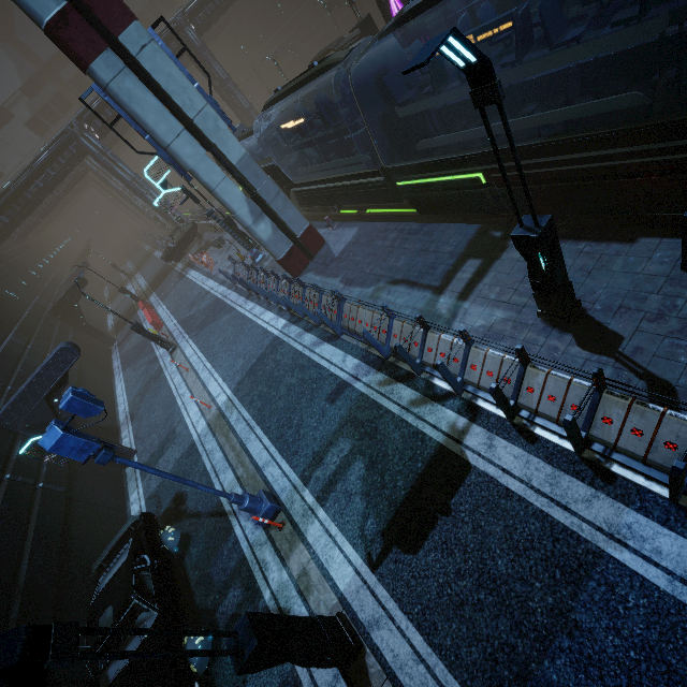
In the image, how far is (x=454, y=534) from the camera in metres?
6.13

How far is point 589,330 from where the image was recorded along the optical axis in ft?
21.9

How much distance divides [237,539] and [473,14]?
78.2 ft

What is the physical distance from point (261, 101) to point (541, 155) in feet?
209

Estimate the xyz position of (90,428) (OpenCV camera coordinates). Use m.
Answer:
(-12.09, 4.08, 16.42)

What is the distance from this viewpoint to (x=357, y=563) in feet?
22.5

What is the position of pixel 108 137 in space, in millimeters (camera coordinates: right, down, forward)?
(-28507, -24985, 41750)

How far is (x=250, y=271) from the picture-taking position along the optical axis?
1734 cm

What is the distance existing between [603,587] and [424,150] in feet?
35.3

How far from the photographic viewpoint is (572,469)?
5633 mm

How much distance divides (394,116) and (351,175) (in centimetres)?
294

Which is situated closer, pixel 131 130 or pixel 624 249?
pixel 624 249

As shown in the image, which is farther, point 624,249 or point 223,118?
point 223,118

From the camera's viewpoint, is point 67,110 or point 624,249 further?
point 67,110

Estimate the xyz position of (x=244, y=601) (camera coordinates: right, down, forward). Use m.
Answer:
(-2.29, 5.95, 7.92)

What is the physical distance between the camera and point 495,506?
19.7 ft

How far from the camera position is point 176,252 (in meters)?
27.2

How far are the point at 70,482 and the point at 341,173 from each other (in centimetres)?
1518

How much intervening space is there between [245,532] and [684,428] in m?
9.25

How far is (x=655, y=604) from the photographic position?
436 cm

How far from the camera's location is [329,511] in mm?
7902

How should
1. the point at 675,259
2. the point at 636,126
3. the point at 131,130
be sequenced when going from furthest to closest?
the point at 131,130 → the point at 675,259 → the point at 636,126

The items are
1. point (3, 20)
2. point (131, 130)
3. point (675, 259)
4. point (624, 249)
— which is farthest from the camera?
point (3, 20)
